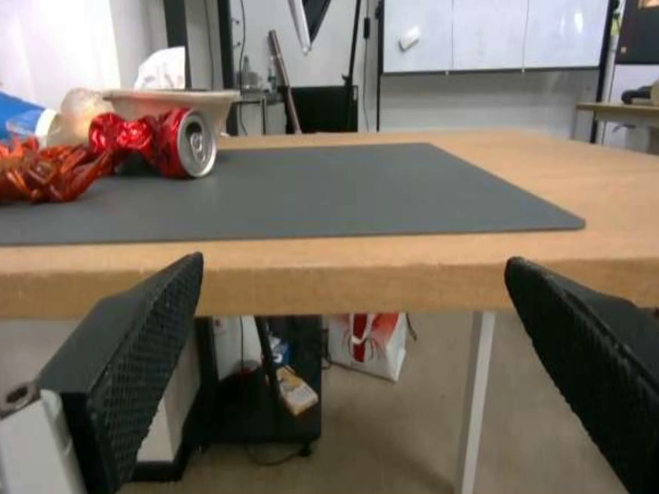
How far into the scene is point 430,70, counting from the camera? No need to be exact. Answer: about 253 centimeters
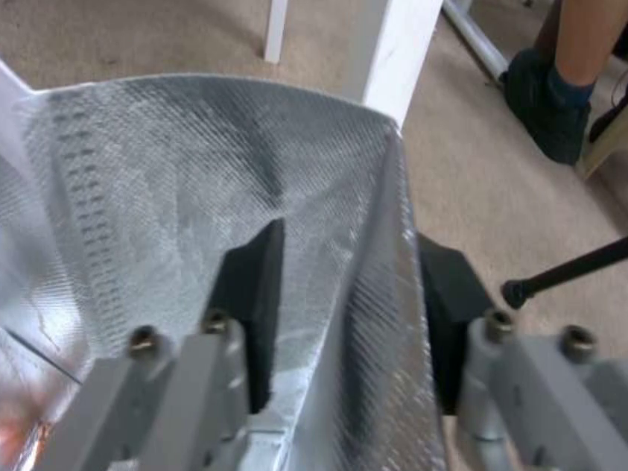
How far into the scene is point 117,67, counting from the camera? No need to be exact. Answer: about 61 centimeters
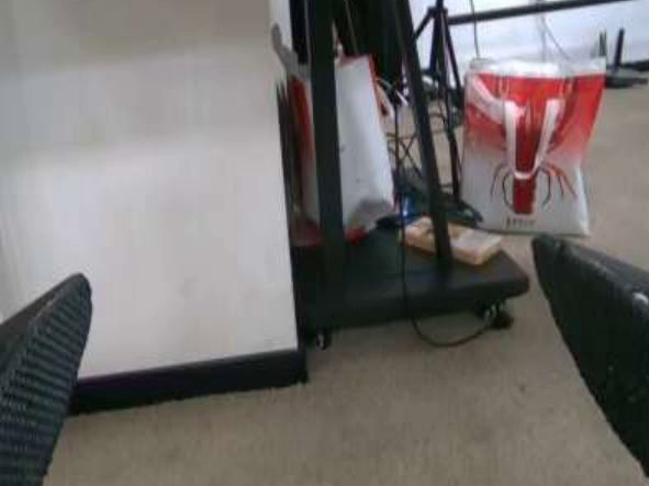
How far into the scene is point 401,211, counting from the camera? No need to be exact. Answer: about 121 centimeters
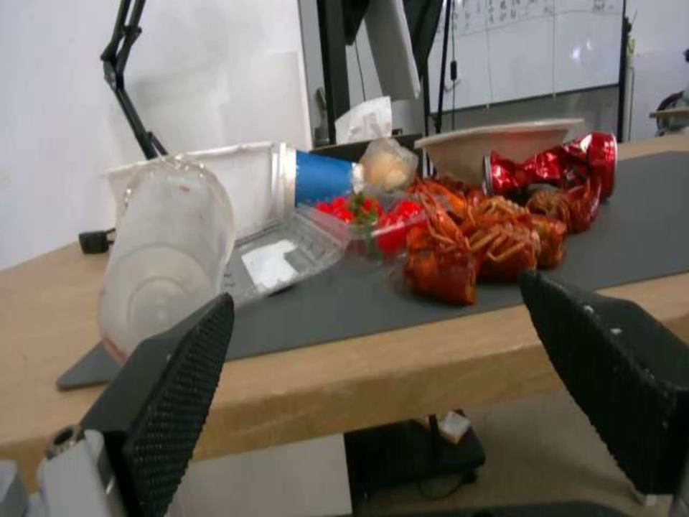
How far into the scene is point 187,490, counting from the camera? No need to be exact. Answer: about 94 centimeters
